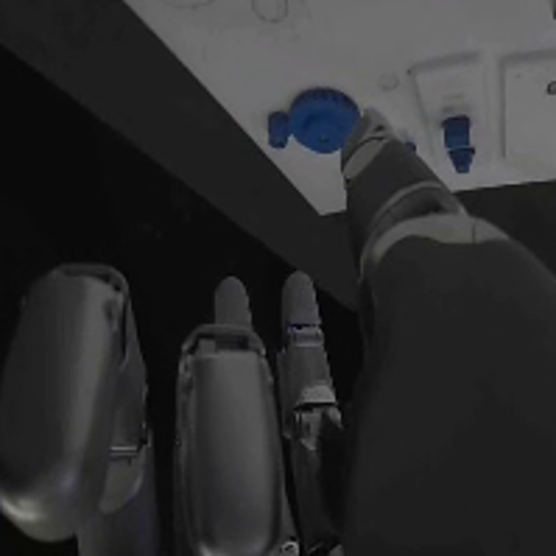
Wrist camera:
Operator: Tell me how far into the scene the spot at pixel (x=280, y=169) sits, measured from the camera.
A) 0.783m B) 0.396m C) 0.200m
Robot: B
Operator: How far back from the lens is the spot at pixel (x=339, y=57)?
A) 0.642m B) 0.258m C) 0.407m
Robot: B
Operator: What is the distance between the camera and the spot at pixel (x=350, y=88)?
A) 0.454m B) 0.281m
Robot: B
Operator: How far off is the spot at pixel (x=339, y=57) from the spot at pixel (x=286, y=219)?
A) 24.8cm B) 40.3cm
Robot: A
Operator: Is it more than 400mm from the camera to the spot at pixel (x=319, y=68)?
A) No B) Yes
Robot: A
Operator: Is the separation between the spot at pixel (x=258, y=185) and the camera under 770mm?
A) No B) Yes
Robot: B
